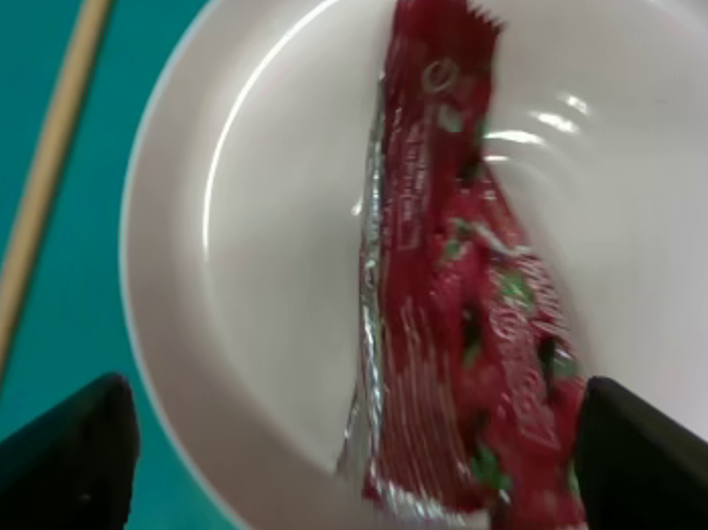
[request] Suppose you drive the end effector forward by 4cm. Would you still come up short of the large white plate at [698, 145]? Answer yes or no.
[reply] Yes.
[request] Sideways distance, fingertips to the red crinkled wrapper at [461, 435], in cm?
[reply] 2.7 right
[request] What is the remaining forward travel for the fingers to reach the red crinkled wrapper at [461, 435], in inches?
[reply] 2.0
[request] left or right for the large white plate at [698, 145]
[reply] right
